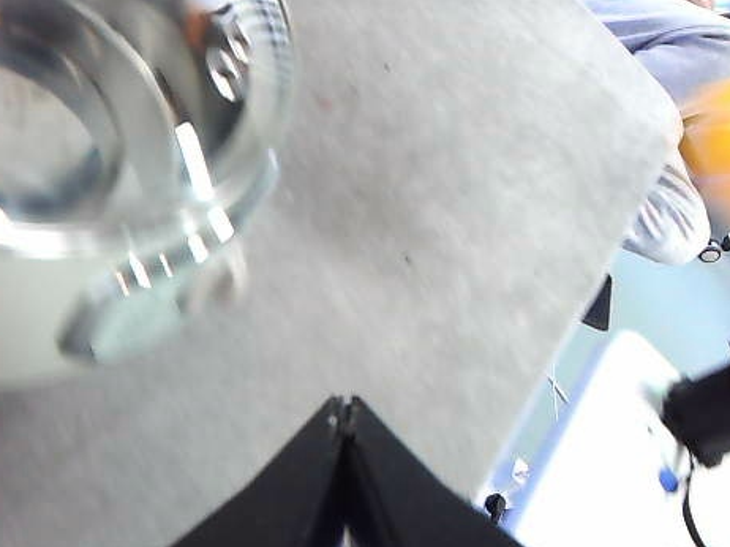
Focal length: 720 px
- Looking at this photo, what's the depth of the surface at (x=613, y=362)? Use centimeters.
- 54.0 cm
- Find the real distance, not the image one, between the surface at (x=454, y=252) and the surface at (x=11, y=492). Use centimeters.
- 32.0 cm
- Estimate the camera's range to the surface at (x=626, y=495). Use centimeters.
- 48.1 cm
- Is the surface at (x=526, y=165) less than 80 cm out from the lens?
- Yes
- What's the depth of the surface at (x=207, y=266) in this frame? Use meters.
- 0.290 m
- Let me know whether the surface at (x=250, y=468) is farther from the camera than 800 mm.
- No
